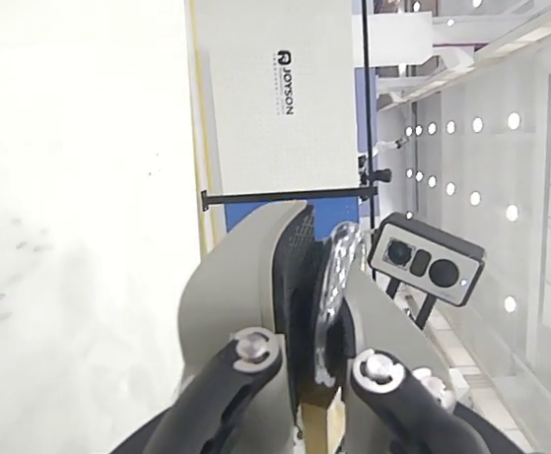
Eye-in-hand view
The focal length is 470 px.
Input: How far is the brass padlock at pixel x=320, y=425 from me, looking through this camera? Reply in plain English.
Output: 12.0 centimeters from the camera.
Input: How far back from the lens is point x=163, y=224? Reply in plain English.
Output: Point x=163, y=224 sits about 53.7 centimeters away.
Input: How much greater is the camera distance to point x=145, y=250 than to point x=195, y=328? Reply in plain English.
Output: The gap is 37.2 centimeters.
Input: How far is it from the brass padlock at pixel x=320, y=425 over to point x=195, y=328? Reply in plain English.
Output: Looks like 4.3 centimeters.
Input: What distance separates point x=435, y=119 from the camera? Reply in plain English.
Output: The depth is 747.6 centimeters.
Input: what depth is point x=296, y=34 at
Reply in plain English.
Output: Somewhere near 290.8 centimeters.
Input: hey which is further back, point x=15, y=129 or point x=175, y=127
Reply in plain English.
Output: Point x=175, y=127 lies farther out.
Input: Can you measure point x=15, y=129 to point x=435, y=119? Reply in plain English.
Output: My estimate is 788.2 centimeters.
